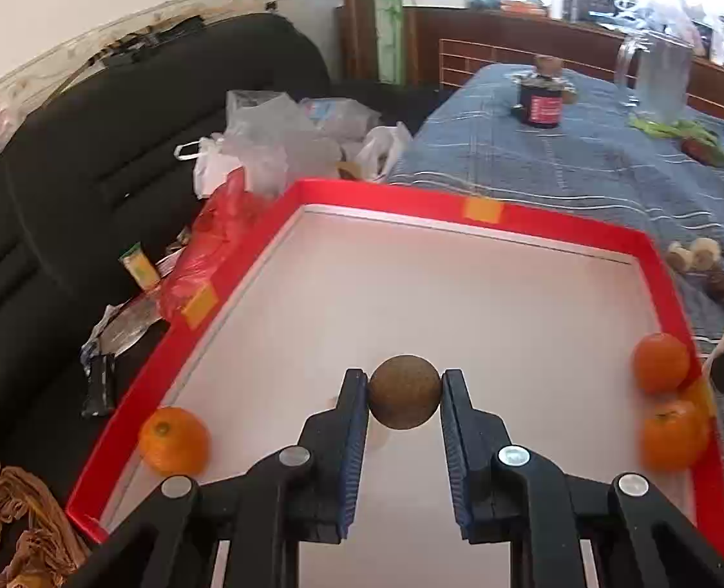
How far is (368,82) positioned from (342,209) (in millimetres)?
1216

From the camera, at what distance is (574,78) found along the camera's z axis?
55.0 centimetres

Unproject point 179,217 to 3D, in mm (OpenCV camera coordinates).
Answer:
(-430, -173, 849)

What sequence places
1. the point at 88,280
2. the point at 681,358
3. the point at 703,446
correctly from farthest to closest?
the point at 88,280 → the point at 681,358 → the point at 703,446

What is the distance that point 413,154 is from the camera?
1.180ft

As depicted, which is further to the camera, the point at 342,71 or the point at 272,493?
the point at 342,71

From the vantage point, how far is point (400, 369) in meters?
0.114

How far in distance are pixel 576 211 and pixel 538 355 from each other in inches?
6.42

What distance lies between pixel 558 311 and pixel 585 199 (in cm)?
14.8

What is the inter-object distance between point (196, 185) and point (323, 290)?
2.483ft

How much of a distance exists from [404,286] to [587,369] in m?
0.114

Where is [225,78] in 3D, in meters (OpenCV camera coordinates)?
(-0.382, -0.568, 0.909)

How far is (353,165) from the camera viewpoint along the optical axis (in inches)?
35.13

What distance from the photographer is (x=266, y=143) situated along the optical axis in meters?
0.647

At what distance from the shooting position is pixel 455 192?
312mm

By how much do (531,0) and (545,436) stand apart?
1.248 meters

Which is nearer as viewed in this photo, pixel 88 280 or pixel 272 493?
pixel 272 493

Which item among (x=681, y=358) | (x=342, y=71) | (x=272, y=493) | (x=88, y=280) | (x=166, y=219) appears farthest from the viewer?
(x=342, y=71)

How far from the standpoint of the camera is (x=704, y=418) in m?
0.121

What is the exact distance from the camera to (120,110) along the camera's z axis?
0.720m

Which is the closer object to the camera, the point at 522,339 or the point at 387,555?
the point at 387,555

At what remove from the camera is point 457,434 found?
3.44 inches

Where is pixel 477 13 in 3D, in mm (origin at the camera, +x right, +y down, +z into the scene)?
(318, -823, 916)
